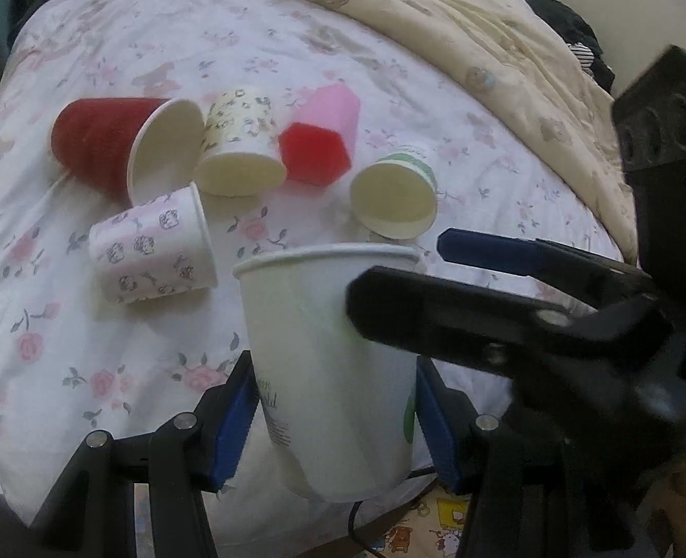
The estimated depth of pixel [340, 398] from the camera is 8.4 cm.
Pixel [399, 452] has a depth from the camera of 9.2 cm.
Measured point to point, pixel [407, 454] and pixel [341, 318] are 5.5 cm apart.
Of the pair pixel [460, 60] and pixel [341, 318], the one farther out is pixel [460, 60].
When pixel [477, 431] and pixel [407, 454] are compared by distance to the camera, the closer is pixel [477, 431].
From where the picture was taken, pixel [344, 456] is about 8.5 cm away.
